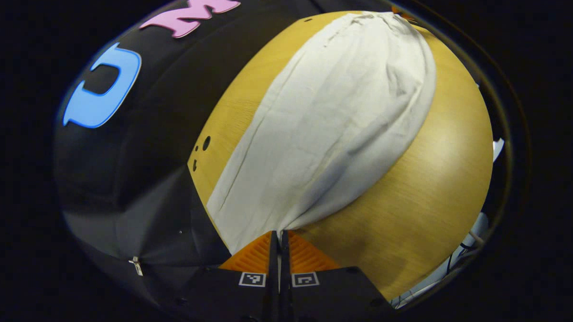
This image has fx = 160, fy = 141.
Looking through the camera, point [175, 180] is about 0.51 meters away.
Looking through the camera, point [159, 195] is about 0.43 meters away.
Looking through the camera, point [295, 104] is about 0.23 meters away.
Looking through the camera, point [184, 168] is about 0.56 meters away.
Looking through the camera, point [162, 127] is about 0.39 meters away.
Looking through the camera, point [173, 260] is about 0.30 meters away.
